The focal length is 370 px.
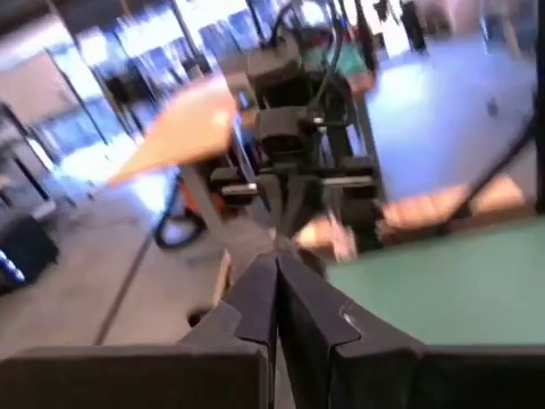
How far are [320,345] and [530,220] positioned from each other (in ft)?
2.987

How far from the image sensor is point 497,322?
65.6 centimetres

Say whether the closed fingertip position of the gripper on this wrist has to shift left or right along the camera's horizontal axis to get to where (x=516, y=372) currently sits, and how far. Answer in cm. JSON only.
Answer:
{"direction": "right", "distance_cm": 2.4}

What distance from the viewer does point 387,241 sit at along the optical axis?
2.892 feet

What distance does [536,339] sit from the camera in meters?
0.615

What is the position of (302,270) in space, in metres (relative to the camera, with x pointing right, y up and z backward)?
(0.007, -0.017, -0.093)

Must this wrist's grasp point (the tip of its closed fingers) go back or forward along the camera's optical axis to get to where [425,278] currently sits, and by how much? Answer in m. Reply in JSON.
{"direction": "forward", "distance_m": 0.669}

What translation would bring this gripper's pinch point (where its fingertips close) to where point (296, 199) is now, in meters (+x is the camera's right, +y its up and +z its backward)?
(0.024, 0.025, -0.264)

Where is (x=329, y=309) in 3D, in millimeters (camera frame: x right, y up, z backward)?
(11, -20, -71)

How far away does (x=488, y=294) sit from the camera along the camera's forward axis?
2.308 ft

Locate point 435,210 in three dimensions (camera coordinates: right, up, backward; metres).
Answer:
(0.374, -0.015, -0.884)

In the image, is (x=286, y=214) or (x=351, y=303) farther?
(x=286, y=214)

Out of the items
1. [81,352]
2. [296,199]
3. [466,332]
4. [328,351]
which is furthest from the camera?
[466,332]

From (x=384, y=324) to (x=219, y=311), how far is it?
3.0 cm

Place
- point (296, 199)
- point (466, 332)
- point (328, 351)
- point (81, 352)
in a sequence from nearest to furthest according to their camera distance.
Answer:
1. point (81, 352)
2. point (328, 351)
3. point (296, 199)
4. point (466, 332)

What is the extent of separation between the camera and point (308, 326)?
72mm

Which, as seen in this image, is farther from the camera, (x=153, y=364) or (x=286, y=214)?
(x=286, y=214)

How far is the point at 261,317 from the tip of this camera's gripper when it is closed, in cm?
4.2

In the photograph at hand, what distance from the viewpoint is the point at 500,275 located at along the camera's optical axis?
0.730 metres

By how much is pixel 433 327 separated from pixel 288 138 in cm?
49.8

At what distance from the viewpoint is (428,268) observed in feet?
2.615

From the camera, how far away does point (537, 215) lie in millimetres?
818

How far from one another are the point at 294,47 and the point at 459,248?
0.619 metres

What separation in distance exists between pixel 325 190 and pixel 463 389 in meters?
0.364

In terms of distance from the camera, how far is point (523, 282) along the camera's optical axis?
0.700 meters

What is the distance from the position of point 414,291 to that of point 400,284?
3.3 cm

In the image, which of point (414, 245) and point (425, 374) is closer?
point (425, 374)
